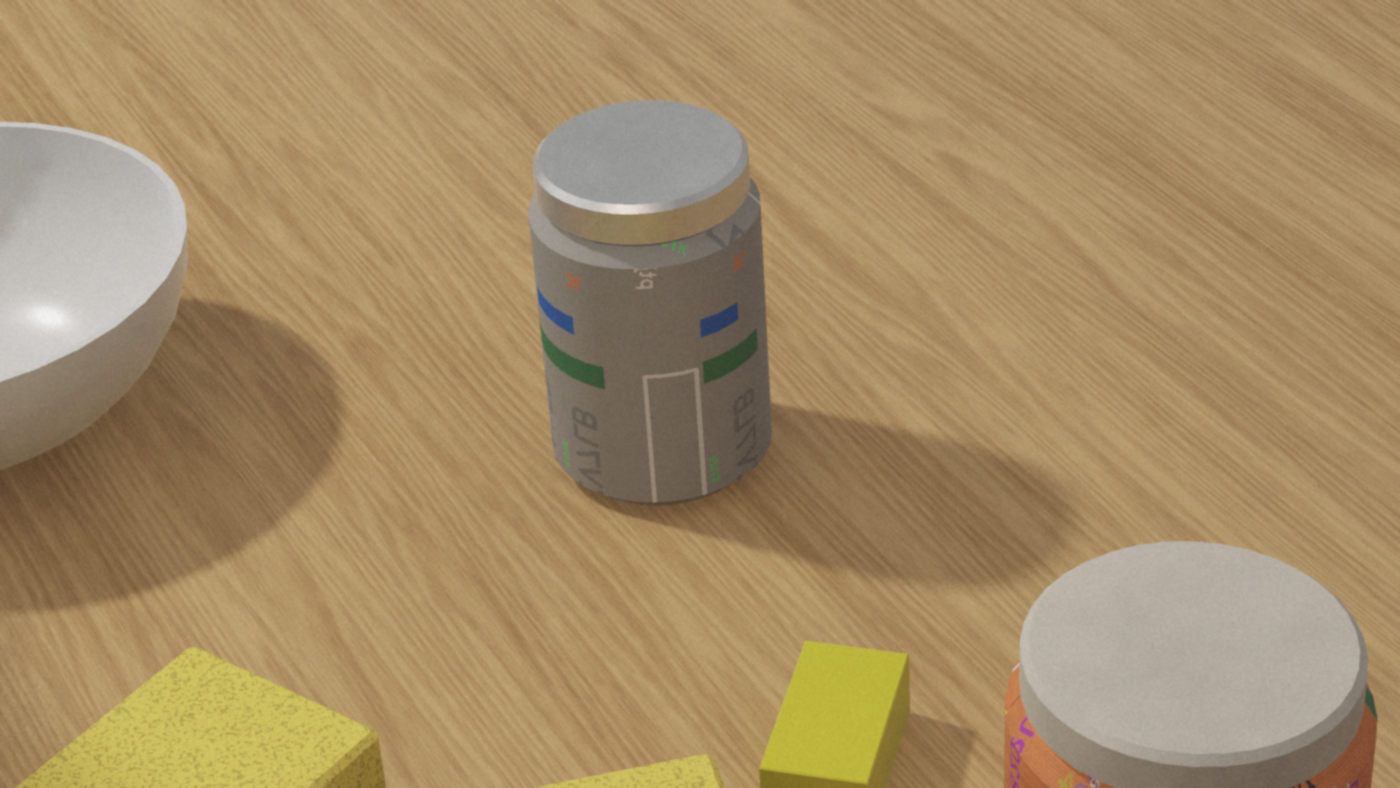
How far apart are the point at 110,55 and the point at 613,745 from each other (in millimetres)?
494

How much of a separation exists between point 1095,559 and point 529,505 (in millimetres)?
299

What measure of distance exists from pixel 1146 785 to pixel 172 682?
0.31 meters

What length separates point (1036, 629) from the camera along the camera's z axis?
2.231ft

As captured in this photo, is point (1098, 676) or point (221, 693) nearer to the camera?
point (1098, 676)

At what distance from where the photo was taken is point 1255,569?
69.3 cm

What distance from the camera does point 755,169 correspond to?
3.686 feet

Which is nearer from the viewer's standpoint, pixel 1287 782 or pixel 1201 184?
pixel 1287 782

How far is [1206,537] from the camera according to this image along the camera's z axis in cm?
92.5

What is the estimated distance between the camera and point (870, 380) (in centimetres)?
100.5

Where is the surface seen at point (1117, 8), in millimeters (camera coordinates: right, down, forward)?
(173, -160, 1213)

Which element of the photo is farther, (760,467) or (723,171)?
(760,467)

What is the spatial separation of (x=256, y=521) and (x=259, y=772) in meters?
0.17

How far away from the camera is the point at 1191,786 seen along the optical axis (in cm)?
64.6

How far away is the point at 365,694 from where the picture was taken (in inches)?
34.87

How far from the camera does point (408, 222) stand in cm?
110.6

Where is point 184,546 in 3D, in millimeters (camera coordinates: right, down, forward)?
(-168, 50, 950)
